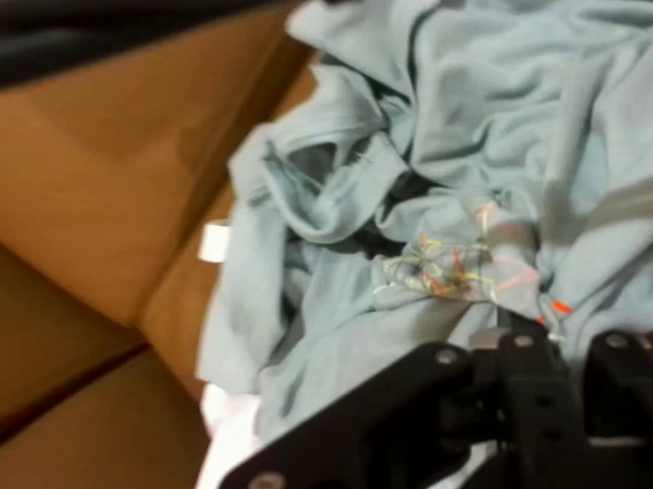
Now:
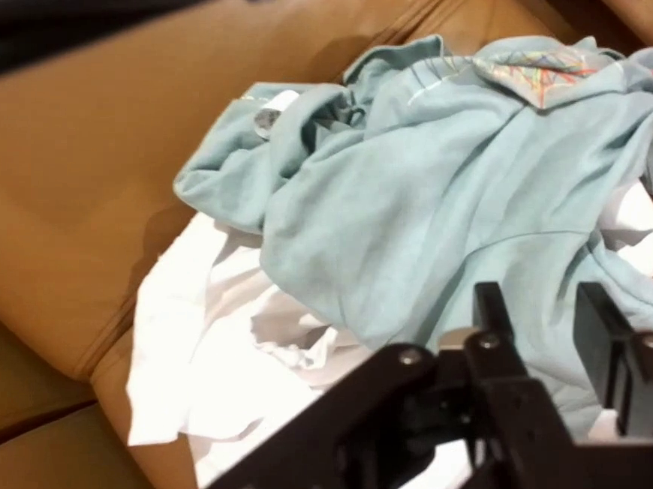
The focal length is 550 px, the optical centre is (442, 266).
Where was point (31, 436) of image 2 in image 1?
[88, 390]
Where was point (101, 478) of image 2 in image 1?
[169, 426]
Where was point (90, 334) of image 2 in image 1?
[126, 280]
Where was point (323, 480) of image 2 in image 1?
on the gripper
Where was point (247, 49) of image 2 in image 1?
out of view
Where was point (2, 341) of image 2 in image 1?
[44, 290]
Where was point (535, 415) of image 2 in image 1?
on the gripper
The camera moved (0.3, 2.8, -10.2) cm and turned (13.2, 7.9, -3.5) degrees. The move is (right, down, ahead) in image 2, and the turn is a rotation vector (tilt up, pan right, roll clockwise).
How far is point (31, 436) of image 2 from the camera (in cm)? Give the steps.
Same point in image 1: (88, 390)
Lens distortion: small
Without the rotation = (88, 390) rotated by (-13.2, -7.9, 3.5) degrees = (-82, 527)
Shift in x = -82 − 31 = -113 px
Pixels from centre = -82 − 442 = -524 px
Depth = (focal length × move right − pixels from centre × move ahead) / shift = (550 × 0.3 − (-524) × (-10.2)) / (-113) = (165 − 5344.8) / (-113) = -5179.8 / (-113) = 45.8 cm
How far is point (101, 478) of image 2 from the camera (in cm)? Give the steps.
Same point in image 1: (169, 426)
Lens distortion: small
Without the rotation = (169, 426) rotated by (-13.2, -7.9, 3.5) degrees = (15, 575)
Shift in y = 575 − 478 = 97 px
Pixels from centre = 575 − 266 = 309 px
Depth = (focal length × move down − pixels from centre × move ahead) / shift = (550 × 2.8 − 309 × (-10.2)) / 97 = (1540 − (-3151.8)) / 97 = 4691.8 / 97 = 48.4 cm
